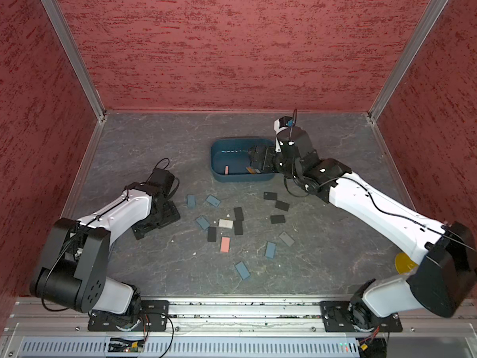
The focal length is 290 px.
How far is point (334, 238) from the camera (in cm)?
89.7
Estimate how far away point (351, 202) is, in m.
0.527
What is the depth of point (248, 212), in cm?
94.6
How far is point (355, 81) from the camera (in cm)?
113.4
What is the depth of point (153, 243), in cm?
88.0
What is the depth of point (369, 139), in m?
1.154
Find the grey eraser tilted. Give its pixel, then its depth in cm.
(283, 236), 89.1 cm
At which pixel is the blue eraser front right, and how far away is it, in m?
(271, 247), 0.866 m
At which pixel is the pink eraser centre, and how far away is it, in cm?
(225, 241), 88.1 cm
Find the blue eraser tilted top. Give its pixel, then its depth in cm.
(212, 200), 96.9 cm
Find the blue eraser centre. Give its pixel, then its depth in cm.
(203, 223), 91.7 cm
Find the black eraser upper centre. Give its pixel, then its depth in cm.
(238, 211), 94.8 cm
